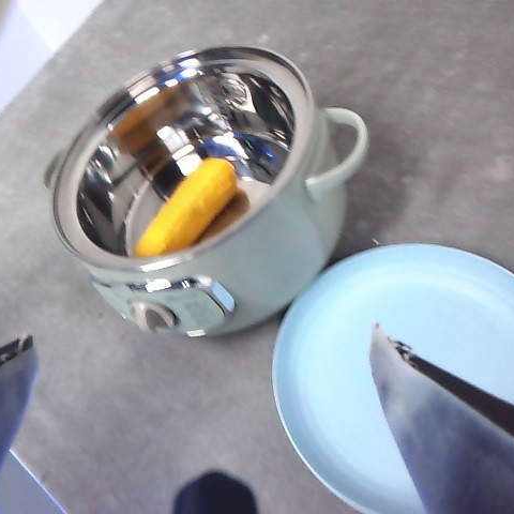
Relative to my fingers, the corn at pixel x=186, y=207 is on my left.
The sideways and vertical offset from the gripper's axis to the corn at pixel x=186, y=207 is 1.8 cm to the left and 4.2 cm down.
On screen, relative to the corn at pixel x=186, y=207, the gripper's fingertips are lower.
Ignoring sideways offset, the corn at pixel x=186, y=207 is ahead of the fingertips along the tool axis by 29.8 cm.
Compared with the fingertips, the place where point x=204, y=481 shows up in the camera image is lower.
